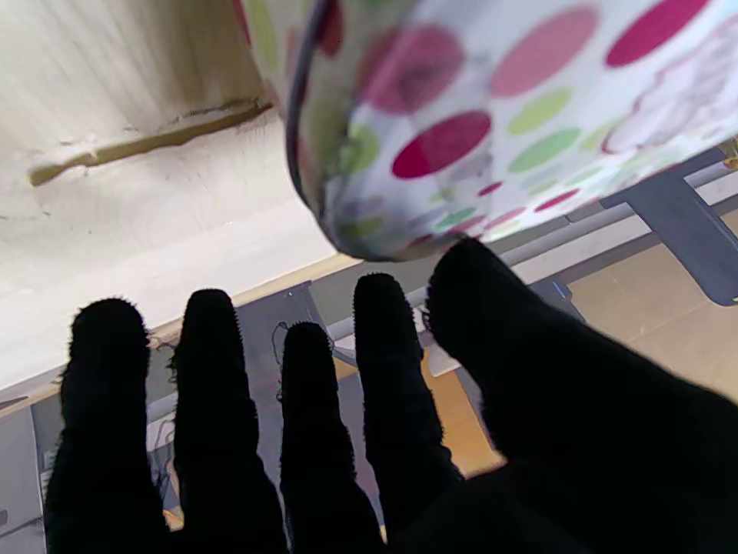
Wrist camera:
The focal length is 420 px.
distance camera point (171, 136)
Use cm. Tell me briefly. The depth of point (171, 136) is 14.3cm.
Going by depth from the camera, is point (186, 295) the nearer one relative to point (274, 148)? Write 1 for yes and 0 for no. 0
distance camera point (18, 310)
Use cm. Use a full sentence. From the look of it, point (18, 310) is 22.8cm from the camera.
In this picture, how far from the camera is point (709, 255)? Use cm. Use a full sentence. Relative to the camera, point (709, 255) sits at a depth of 52.1cm.
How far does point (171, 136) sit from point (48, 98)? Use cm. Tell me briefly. The distance from point (48, 98) to point (171, 136) is 4.3cm.
